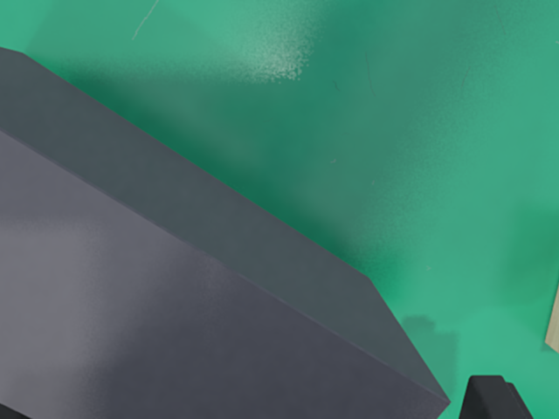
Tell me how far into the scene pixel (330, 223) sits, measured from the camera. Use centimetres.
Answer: about 12.7 centimetres
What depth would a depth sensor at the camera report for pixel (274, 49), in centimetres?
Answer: about 11.4 centimetres
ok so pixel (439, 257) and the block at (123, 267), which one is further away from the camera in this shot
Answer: pixel (439, 257)
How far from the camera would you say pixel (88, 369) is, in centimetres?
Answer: about 6.9 centimetres
